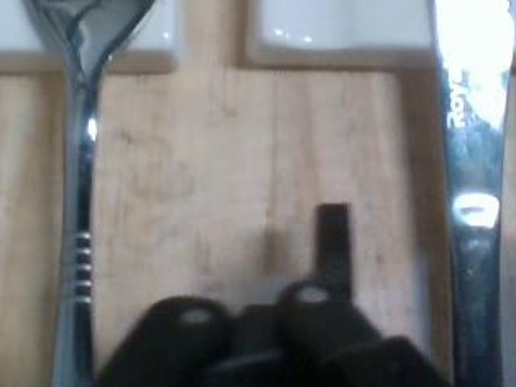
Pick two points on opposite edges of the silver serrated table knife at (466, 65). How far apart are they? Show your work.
True size ≈ 1.7 cm
Opposite edges: (437, 65), (511, 65)
Apparent size = 511 - 437 = 74 px
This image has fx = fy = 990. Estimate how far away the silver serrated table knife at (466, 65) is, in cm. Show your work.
Distance = focal length * true size / apparent size = 990 * 1.7 / 74 = 22.7 cm
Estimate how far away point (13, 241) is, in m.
0.219
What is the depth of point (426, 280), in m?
0.227
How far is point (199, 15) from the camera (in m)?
0.234
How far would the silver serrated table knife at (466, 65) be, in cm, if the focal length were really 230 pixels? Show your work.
Distance = focal length * true size / apparent size = 230 * 1.7 / 74 = 5.3 cm
